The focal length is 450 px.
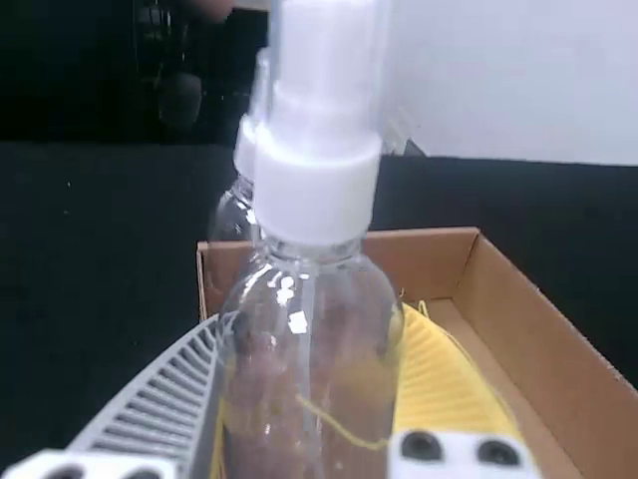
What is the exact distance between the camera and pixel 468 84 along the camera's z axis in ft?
3.863

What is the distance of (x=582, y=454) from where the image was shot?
0.670 ft

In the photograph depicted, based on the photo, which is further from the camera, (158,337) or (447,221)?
(447,221)

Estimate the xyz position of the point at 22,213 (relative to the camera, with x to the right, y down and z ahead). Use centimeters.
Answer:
(-18.8, -1.3, 30.0)

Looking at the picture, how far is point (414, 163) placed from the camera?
465 mm

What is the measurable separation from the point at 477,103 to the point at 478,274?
3.316 feet

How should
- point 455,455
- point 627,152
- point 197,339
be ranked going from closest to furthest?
point 455,455 → point 197,339 → point 627,152

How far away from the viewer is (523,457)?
0.073 meters

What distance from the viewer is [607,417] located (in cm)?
19.5

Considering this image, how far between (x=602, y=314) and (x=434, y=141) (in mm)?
1082

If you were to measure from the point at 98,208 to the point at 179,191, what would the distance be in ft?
0.197

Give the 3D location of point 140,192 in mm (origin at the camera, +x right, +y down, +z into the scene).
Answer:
(-126, -31, 341)

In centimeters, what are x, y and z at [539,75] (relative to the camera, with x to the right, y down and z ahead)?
(49.3, -33.6, 96.7)

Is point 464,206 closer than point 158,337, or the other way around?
point 158,337

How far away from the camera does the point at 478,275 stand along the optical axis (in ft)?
0.867

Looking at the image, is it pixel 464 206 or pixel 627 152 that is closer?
pixel 464 206

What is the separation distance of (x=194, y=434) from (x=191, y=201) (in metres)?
0.273

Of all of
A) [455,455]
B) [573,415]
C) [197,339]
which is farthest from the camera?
[573,415]

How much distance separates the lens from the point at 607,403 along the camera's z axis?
195 mm

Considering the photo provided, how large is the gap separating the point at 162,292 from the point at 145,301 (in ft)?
0.038

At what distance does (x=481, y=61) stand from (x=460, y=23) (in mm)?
143

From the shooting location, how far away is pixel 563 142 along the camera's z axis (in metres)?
0.915

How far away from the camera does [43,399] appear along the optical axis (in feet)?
0.642
